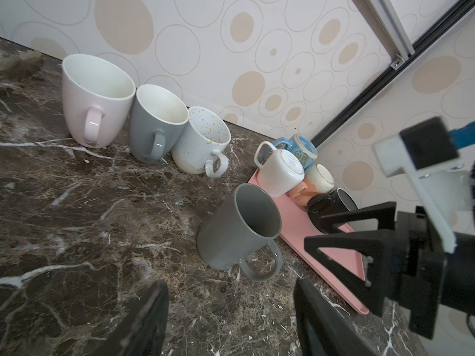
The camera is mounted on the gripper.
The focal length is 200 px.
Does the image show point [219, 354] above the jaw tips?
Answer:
No.
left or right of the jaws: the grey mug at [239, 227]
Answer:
Right.
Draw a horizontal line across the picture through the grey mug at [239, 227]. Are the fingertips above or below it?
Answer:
Below.
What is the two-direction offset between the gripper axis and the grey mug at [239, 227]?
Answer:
Right by 0.013m and down by 0.073m.
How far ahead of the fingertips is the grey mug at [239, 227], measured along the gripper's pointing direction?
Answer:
About 0.131m.
